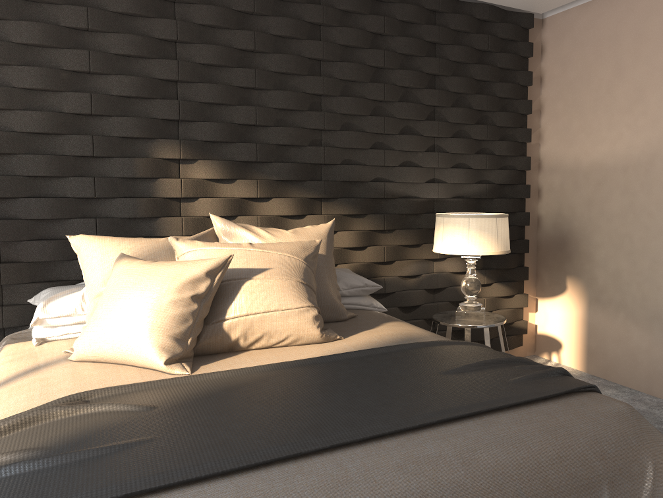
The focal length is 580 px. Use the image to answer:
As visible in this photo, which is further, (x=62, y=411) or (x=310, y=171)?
(x=310, y=171)

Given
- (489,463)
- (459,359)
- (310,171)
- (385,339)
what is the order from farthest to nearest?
(310,171) > (385,339) > (459,359) > (489,463)

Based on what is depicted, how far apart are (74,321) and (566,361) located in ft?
10.3

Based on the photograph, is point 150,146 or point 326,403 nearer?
point 326,403

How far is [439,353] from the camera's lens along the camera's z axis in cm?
209

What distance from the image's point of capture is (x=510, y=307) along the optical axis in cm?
410

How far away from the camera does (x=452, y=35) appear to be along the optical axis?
146 inches

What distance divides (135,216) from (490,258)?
231 centimetres

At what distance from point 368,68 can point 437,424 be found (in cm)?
249

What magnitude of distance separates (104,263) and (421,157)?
80.4 inches

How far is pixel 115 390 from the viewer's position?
69.4 inches

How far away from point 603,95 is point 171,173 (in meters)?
2.70

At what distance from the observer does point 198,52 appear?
3.09 meters

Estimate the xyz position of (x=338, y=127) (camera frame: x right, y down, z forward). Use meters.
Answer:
(0.04, -0.72, 3.44)

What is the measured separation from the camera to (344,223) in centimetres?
352

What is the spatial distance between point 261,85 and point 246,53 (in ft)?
0.62

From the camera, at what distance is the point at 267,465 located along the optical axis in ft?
4.44

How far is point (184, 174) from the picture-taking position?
314 cm

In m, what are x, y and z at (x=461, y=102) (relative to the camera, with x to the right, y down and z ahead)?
(0.87, -0.98, 3.80)

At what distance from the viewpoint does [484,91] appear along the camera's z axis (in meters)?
3.87

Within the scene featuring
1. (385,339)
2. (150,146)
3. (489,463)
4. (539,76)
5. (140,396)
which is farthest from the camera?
(539,76)

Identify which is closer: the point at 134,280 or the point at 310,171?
the point at 134,280

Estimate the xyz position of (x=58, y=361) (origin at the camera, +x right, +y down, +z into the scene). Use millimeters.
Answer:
(-983, 406, 2224)
